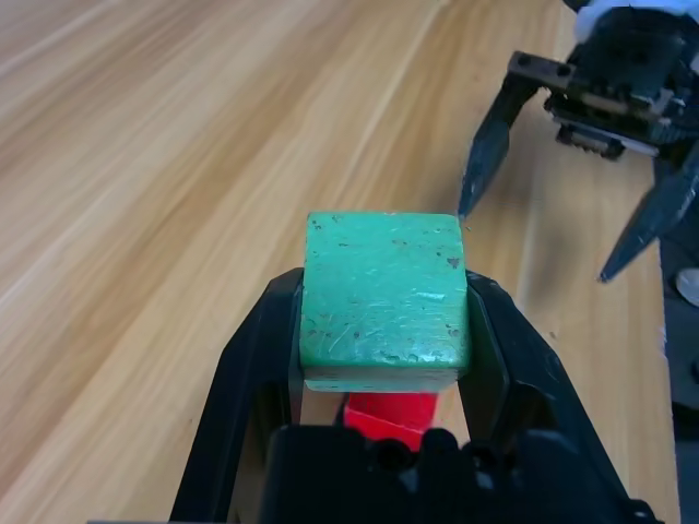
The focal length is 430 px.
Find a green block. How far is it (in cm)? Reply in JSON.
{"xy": [382, 300], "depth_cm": 10.2}
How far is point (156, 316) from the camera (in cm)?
26.3
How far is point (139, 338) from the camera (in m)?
0.253
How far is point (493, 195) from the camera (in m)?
0.326
